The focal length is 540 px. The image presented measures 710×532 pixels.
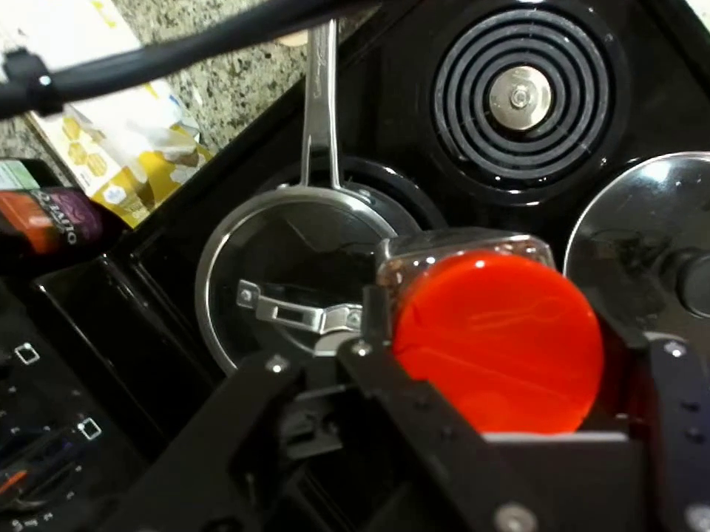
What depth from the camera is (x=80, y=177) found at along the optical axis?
0.570 m

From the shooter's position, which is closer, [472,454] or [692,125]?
[472,454]

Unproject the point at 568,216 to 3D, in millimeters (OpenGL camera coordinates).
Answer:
(195, 46, -486)

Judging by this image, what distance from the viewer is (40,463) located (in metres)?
0.354

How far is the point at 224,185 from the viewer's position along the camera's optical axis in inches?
21.43

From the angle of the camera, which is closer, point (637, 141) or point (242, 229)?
point (242, 229)

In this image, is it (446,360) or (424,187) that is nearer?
(446,360)

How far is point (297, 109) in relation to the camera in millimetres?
516

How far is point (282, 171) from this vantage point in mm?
530

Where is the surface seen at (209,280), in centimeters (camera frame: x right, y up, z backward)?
(-11.2, -1.1, -42.6)

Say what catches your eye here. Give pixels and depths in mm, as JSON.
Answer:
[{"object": "orange lid", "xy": [500, 343], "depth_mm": 136}]

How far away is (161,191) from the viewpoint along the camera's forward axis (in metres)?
0.578

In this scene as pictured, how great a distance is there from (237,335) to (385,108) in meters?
0.244

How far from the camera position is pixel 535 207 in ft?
1.608

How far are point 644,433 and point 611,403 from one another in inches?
1.69

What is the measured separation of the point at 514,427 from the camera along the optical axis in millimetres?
137

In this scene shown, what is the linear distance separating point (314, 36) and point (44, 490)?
0.355 meters

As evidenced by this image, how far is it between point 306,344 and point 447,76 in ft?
0.889
